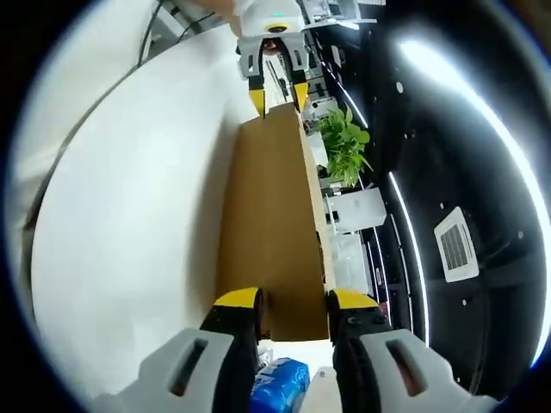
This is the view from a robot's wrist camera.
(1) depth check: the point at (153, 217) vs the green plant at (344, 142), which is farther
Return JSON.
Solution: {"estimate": "green plant at (344, 142)"}
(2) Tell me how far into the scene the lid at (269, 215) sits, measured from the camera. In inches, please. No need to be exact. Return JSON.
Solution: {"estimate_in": 6}
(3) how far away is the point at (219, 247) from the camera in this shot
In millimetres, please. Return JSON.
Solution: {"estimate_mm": 160}
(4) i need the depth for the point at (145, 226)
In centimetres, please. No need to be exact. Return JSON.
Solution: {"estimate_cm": 9}
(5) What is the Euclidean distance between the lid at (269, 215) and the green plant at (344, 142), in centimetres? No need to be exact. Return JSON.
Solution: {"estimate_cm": 67}
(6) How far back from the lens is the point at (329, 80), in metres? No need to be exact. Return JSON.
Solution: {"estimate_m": 4.64}
